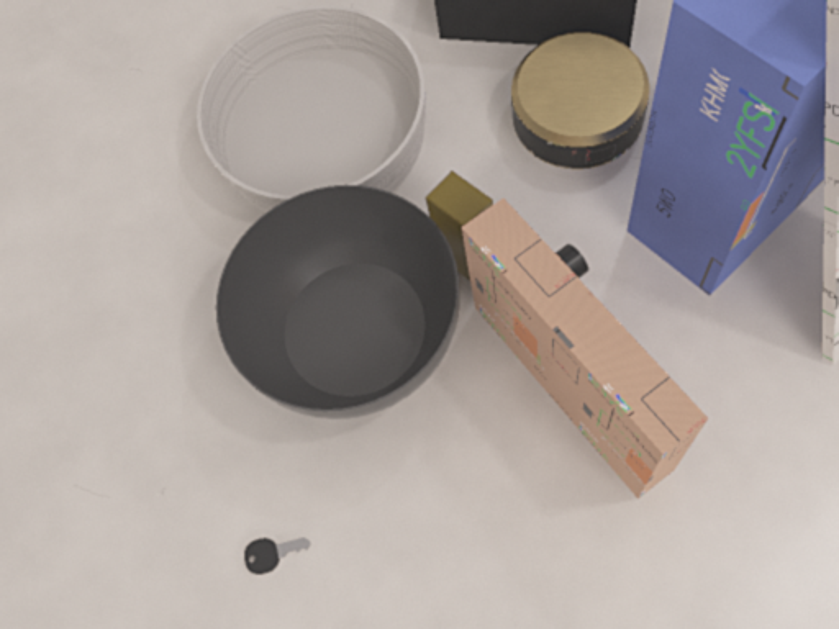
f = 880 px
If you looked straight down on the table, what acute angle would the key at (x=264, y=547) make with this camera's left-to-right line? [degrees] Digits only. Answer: 14
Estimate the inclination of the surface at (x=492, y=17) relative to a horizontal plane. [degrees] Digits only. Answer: 90
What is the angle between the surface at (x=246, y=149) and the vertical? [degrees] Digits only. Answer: 90
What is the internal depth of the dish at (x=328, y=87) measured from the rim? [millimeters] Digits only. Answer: 37
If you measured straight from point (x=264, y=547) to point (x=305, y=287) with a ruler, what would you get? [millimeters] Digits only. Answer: 158
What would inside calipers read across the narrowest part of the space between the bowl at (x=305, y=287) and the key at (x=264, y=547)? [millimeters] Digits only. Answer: 68
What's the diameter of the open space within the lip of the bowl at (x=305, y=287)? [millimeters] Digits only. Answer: 134
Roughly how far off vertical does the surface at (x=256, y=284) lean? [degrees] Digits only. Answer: 26
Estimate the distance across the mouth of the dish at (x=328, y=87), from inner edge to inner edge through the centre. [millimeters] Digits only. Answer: 143
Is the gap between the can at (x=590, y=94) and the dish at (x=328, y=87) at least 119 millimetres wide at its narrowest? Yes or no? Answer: No.
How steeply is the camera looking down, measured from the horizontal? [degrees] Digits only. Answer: 67
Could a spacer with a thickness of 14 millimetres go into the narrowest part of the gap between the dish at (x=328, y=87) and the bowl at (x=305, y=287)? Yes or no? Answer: No.
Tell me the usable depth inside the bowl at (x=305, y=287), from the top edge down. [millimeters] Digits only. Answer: 54
